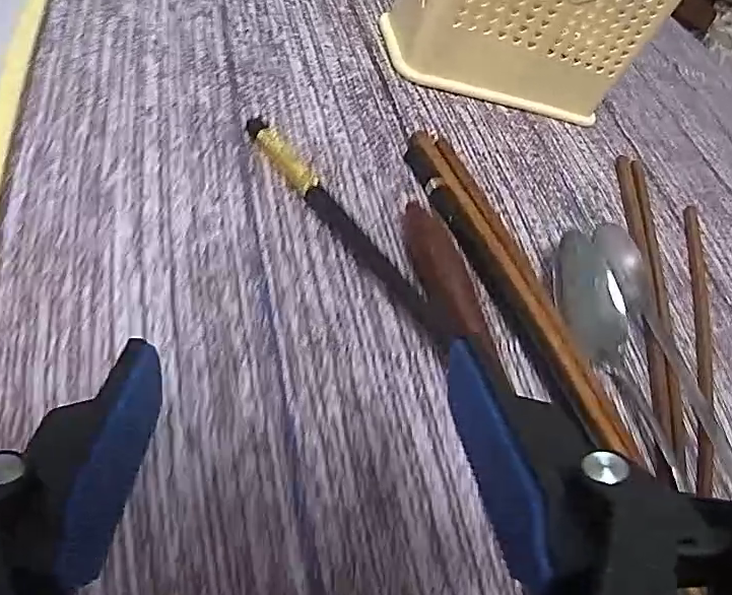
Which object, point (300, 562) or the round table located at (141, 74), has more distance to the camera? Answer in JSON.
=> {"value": "round table located at (141, 74)"}
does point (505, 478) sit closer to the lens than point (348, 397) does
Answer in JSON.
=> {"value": true}
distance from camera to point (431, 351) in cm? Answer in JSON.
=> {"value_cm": 20.5}
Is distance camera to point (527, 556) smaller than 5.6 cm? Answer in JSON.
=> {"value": false}
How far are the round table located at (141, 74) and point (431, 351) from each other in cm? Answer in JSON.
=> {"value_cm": 15.6}
